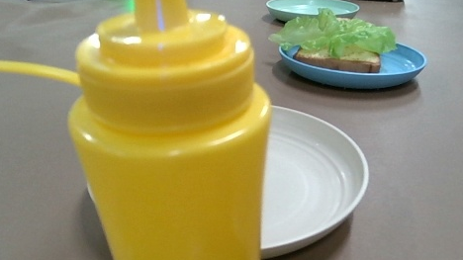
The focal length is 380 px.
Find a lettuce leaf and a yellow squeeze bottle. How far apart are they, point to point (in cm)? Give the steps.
Lettuce leaf: pixel (323, 31), depth ≈ 53.9 cm
Yellow squeeze bottle: pixel (168, 119), depth ≈ 7.5 cm
Difference in the image plane ≈ 22.1 cm
Depth difference = 53.9 - 7.5 = 46.4 cm
Straight-line distance = √(difference in the image plane² + depth difference²) = √(22.1² + 46.4²) = 51.4 cm
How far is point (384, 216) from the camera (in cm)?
26.9
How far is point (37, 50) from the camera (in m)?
0.58
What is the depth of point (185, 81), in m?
0.07
